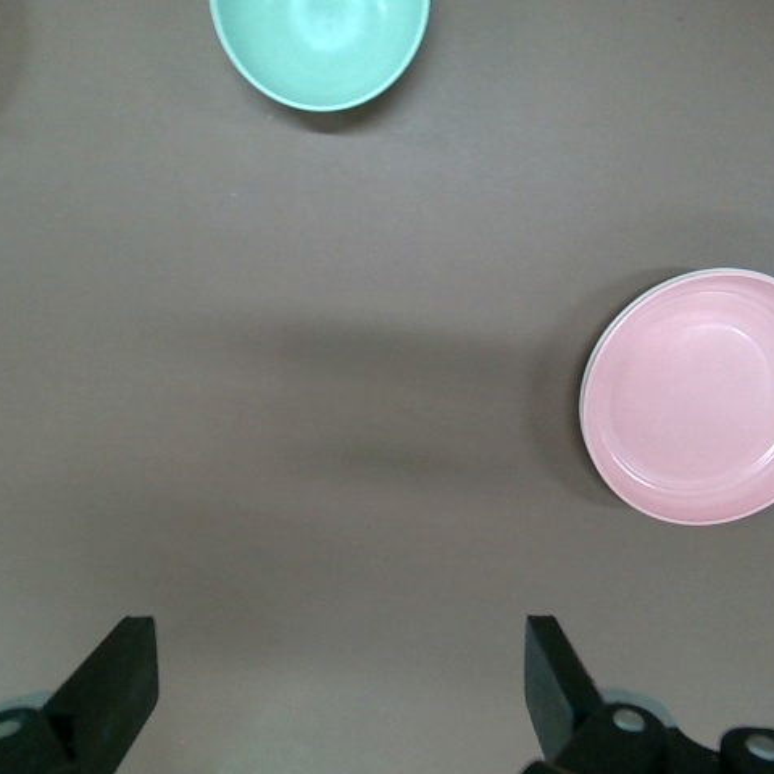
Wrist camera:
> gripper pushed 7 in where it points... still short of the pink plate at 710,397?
yes
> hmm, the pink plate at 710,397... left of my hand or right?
right
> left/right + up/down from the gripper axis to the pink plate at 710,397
right 10.5 in, up 1.2 in
